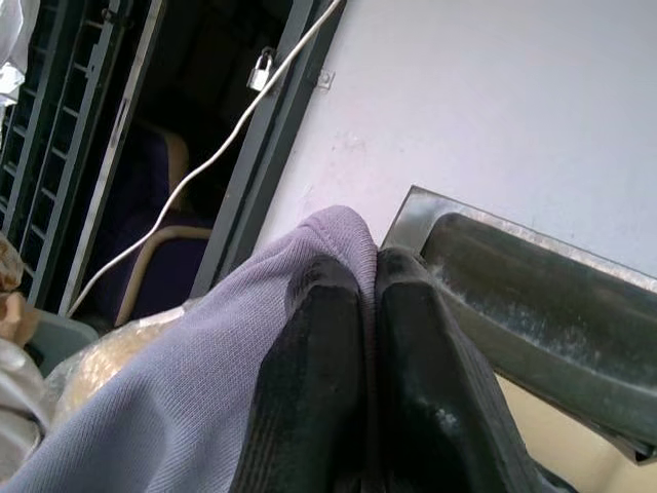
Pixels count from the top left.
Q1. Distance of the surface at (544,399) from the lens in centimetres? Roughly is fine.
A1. 49 cm

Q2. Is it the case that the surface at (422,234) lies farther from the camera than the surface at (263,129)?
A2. No

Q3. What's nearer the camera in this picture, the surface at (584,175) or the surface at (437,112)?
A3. The surface at (584,175)

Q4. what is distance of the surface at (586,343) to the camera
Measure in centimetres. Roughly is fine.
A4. 49 cm

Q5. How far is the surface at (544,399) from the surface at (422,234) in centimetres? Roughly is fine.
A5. 25 cm

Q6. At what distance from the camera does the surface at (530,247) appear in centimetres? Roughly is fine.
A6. 53 cm

